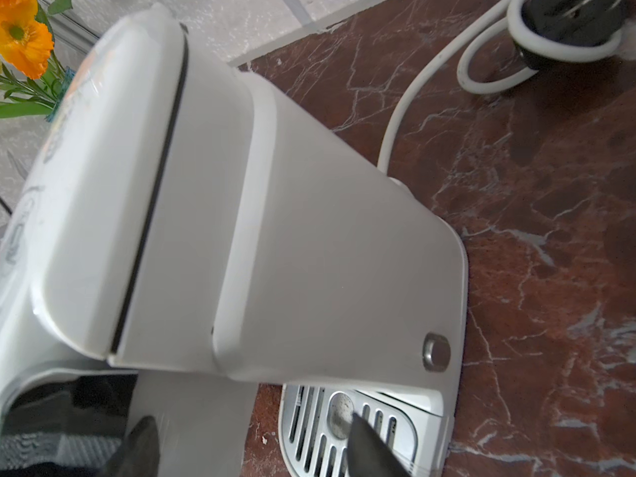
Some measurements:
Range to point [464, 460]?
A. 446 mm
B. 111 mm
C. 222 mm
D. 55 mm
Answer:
C. 222 mm
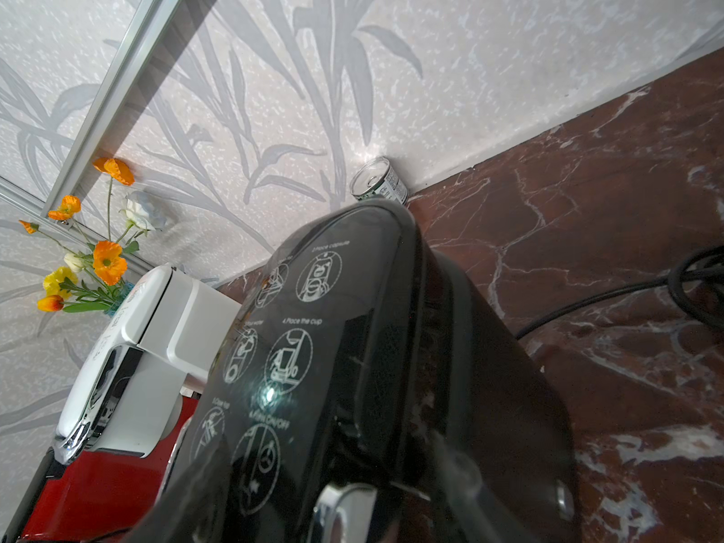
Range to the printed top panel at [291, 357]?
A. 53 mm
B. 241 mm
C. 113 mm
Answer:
C. 113 mm
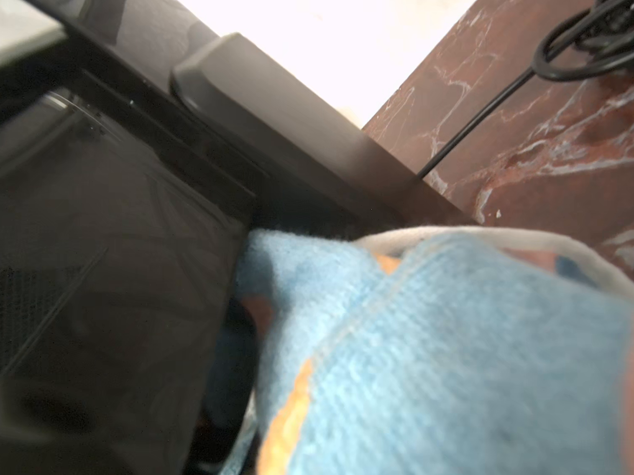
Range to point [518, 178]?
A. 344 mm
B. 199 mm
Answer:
B. 199 mm
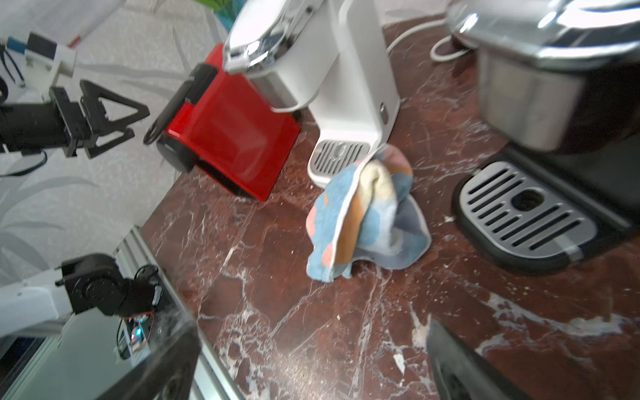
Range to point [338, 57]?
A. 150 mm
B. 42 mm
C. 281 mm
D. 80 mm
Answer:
C. 281 mm
